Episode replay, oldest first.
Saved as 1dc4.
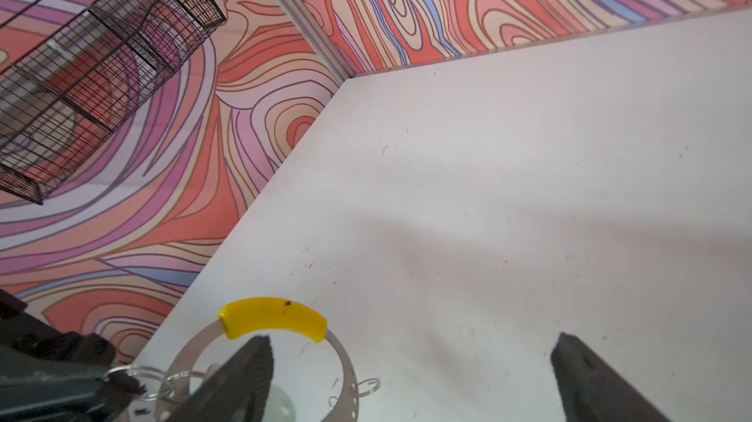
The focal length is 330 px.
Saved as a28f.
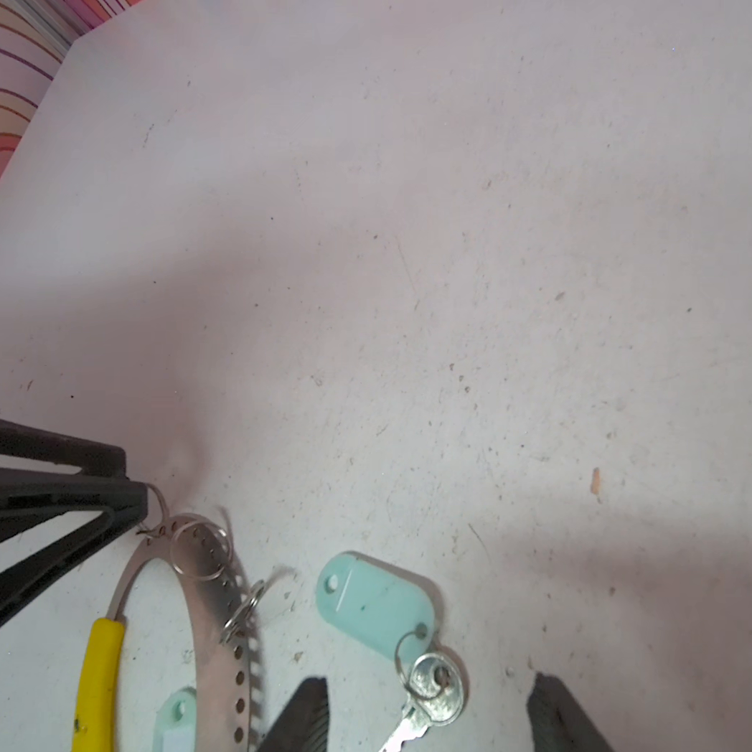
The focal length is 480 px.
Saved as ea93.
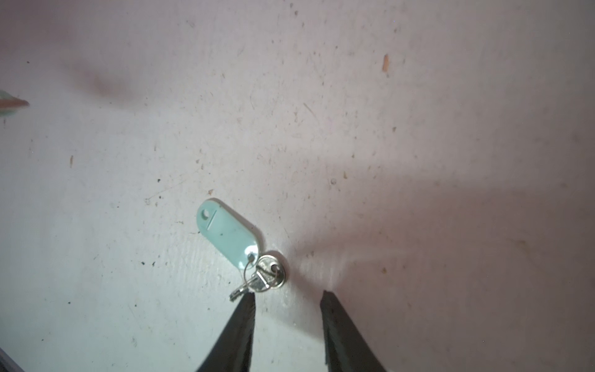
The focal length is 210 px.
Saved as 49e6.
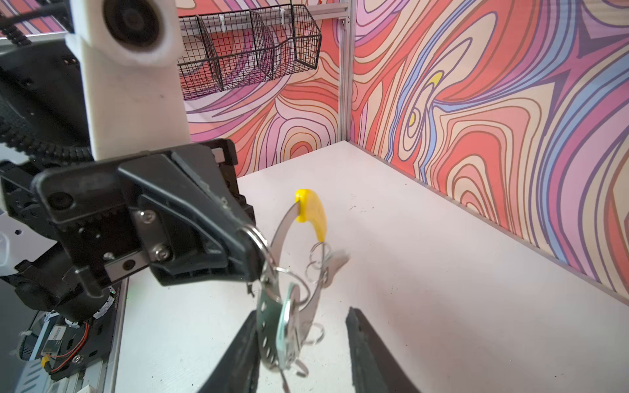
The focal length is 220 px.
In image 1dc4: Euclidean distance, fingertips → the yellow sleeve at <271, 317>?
~12.3 centimetres
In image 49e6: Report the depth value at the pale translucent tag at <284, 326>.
~8.4 centimetres
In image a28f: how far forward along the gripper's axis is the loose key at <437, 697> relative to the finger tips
~3.1 centimetres
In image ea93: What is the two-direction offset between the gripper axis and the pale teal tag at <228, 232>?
left 3.2 centimetres / up 0.9 centimetres
